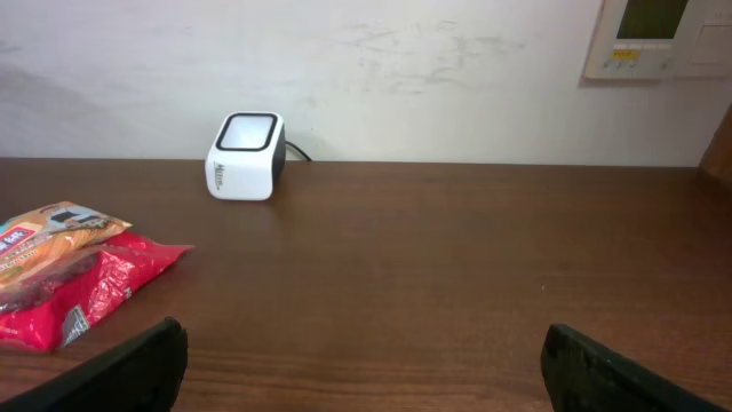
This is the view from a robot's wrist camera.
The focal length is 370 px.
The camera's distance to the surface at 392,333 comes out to 12.2 inches.
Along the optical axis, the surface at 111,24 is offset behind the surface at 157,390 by 18.0 inches.
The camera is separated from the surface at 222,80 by 22.7 inches.
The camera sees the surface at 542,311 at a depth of 13.1 inches.
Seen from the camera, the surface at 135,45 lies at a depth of 21.7 inches.
